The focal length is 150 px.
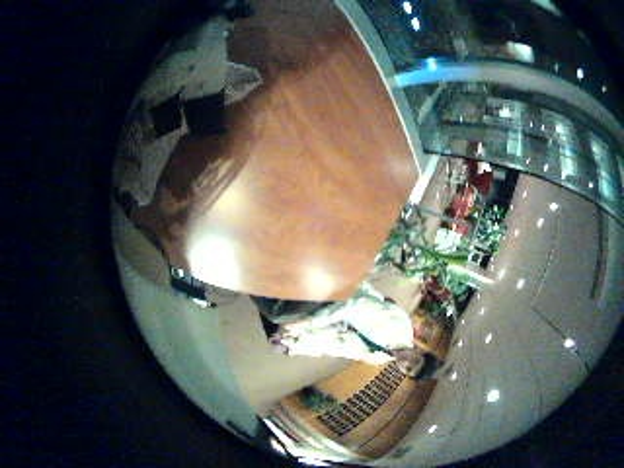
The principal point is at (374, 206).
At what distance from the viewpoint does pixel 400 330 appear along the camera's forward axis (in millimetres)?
644

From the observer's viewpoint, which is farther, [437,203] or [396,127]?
[437,203]

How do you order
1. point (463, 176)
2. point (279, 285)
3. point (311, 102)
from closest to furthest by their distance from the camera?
1. point (311, 102)
2. point (279, 285)
3. point (463, 176)

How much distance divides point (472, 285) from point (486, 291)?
0.84m

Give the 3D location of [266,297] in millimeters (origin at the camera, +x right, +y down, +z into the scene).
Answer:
(-480, 407, 486)

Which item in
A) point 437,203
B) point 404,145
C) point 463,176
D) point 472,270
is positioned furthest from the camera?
point 472,270

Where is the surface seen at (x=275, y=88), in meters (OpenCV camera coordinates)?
(-0.164, -0.196, 0.170)

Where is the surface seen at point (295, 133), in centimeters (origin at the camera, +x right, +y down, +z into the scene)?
(-14.2, -13.1, 22.8)

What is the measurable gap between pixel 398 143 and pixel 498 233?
179.07 inches

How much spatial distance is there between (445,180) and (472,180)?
177.6 centimetres

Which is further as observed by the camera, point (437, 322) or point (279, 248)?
point (437, 322)

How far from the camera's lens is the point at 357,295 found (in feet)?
2.43

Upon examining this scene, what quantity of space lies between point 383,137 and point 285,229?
0.35 meters

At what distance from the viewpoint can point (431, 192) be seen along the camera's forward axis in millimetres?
3199

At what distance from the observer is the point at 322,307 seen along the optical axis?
0.64m

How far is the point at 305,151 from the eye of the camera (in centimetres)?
25.3

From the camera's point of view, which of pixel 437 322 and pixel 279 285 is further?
pixel 437 322

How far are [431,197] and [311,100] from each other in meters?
3.42

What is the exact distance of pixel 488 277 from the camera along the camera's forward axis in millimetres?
4378

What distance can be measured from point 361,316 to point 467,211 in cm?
480.9

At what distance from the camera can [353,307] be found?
0.67 m

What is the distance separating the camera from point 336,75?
0.773 feet

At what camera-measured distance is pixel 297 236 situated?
0.29 meters
